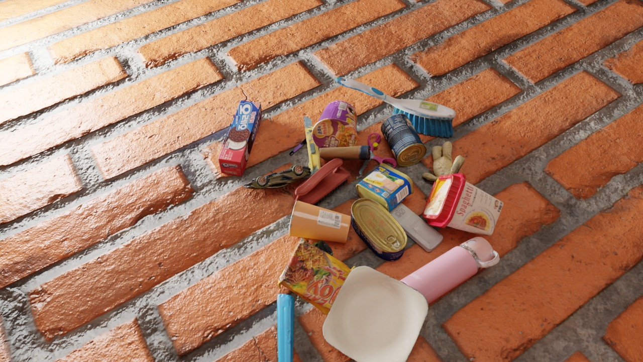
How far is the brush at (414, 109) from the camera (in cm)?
116.4
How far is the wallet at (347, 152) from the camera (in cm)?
108.4
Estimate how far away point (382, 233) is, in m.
0.956
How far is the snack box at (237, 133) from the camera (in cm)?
114.5
